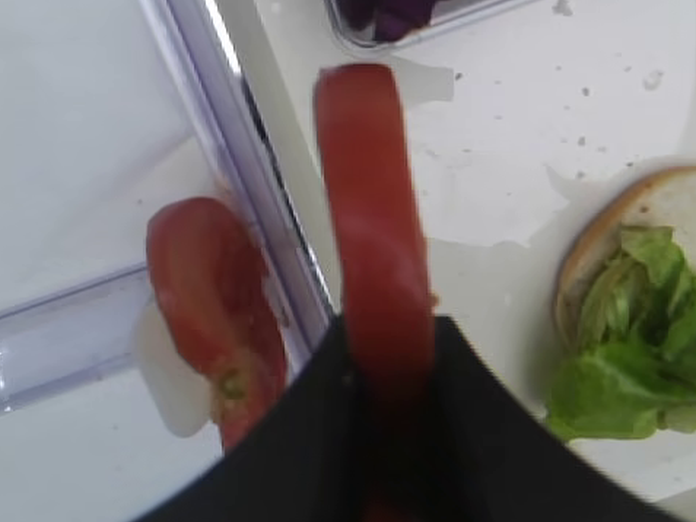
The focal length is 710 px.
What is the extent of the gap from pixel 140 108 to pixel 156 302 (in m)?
0.067

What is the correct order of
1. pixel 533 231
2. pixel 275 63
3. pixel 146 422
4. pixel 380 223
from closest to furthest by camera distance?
pixel 380 223 → pixel 275 63 → pixel 533 231 → pixel 146 422

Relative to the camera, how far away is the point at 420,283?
9.7 cm

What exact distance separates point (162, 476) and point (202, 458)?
16 mm

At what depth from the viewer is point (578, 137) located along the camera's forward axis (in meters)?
0.237

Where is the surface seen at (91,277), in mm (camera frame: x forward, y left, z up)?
(250, 86, -5)

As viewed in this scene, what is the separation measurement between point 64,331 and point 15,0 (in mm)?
110

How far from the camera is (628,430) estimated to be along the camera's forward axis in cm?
25.6

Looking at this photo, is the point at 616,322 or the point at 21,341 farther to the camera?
the point at 21,341

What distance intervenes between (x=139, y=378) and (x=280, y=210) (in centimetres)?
8.1

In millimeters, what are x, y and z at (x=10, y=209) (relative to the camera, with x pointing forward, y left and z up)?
(239, 109, 17)

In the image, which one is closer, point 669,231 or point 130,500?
point 669,231

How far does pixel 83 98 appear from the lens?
0.227 m

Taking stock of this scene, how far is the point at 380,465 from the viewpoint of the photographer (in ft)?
0.346

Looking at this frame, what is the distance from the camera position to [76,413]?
0.884 feet

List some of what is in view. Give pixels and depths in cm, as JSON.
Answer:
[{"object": "tomato slice", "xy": [377, 229], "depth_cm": 9.5}]

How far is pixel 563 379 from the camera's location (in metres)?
0.236

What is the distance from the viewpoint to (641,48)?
227mm
